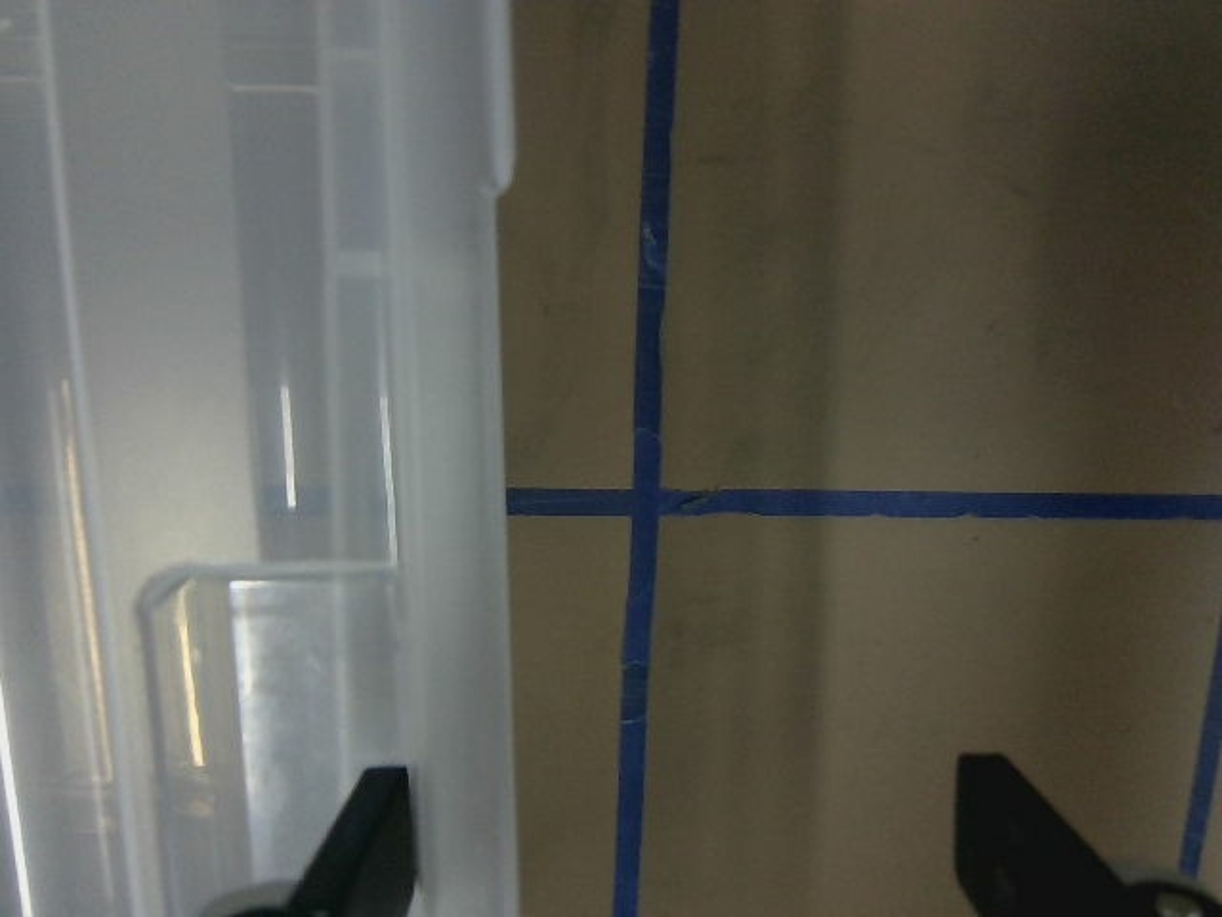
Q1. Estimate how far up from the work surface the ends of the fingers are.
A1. 6.3 inches

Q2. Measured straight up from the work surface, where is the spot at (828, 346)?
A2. 0.0 inches

